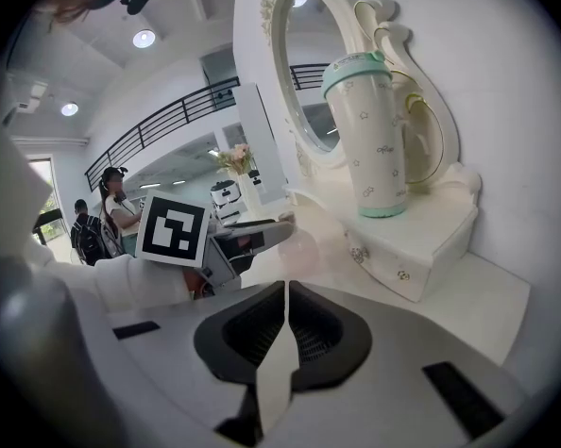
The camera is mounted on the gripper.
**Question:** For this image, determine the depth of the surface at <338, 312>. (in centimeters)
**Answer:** 6.4 centimeters

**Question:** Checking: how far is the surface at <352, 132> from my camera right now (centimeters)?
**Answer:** 12.3 centimeters

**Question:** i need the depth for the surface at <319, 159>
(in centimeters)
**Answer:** 44.7 centimeters

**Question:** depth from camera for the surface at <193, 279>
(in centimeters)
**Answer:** 13.6 centimeters

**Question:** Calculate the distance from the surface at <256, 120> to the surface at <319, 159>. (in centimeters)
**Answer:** 113.5 centimeters

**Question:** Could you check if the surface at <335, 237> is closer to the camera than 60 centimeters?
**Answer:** Yes

